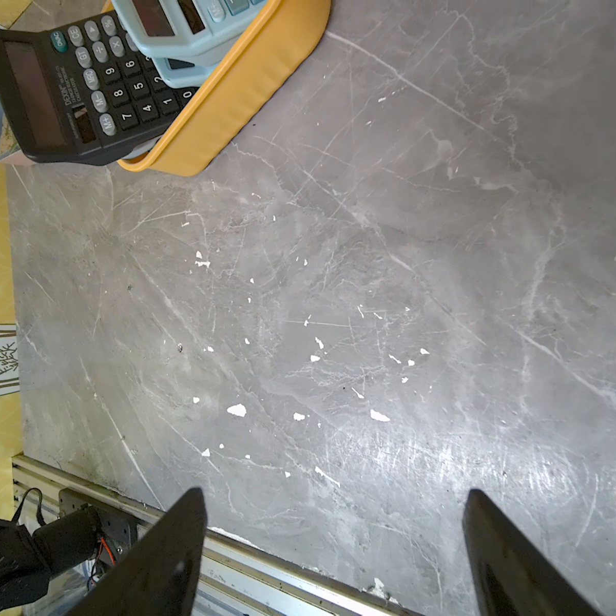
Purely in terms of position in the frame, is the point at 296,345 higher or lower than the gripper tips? higher
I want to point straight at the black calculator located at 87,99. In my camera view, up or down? up
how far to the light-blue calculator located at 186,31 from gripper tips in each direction left: 4.1 in, up: 5.8 in, forward: 10.0 in
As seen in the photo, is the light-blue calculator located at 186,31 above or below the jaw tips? above
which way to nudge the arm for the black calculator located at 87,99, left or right left
